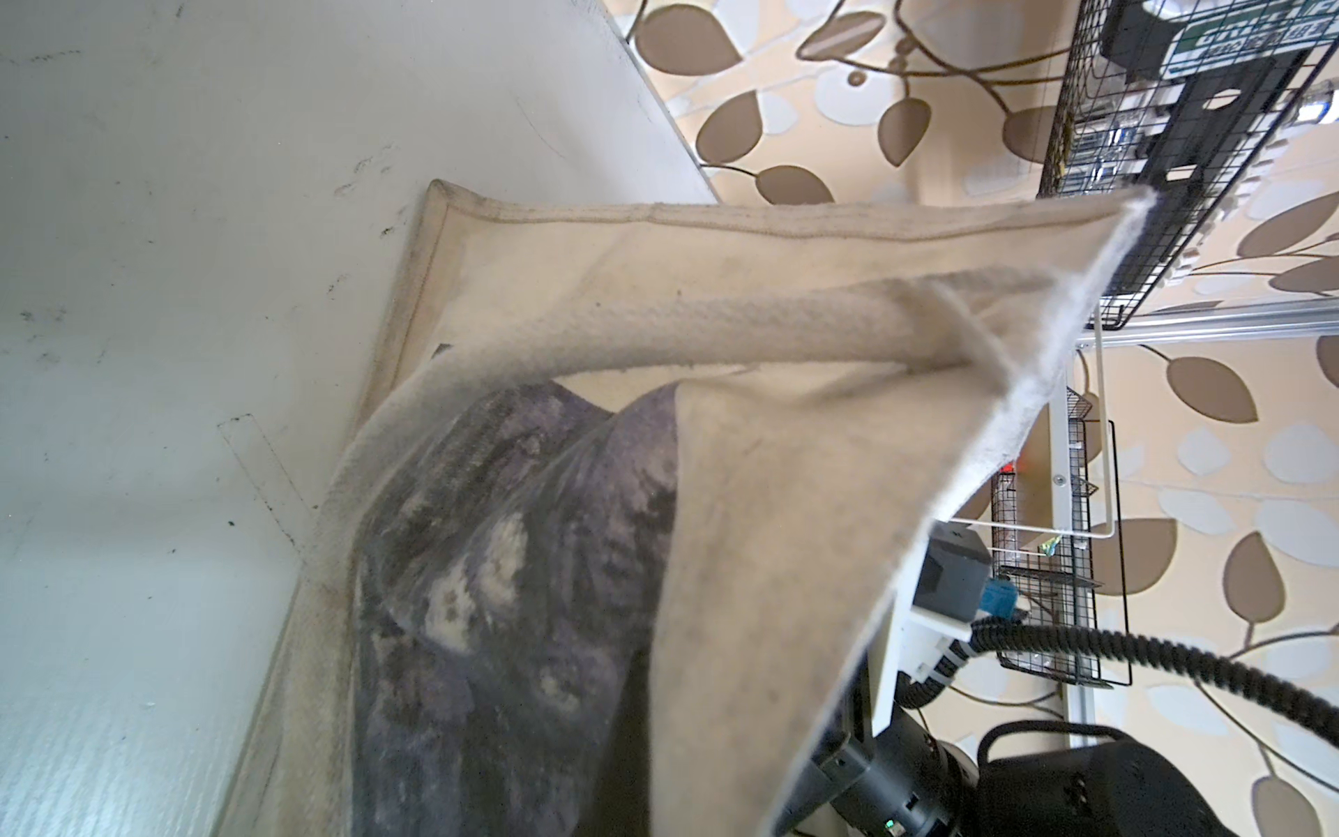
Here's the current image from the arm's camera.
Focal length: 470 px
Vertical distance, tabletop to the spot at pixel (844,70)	0.17 metres
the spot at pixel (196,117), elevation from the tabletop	0.00 metres
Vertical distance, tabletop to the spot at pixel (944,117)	0.25 metres
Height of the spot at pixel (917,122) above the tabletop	0.22 metres
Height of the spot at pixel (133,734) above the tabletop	0.00 metres
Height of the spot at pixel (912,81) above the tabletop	0.22 metres
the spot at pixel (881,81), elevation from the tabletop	0.20 metres
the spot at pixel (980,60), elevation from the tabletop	0.28 metres
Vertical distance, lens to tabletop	0.26 metres
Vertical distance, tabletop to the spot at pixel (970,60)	0.27 metres
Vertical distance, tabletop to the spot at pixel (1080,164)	0.33 metres
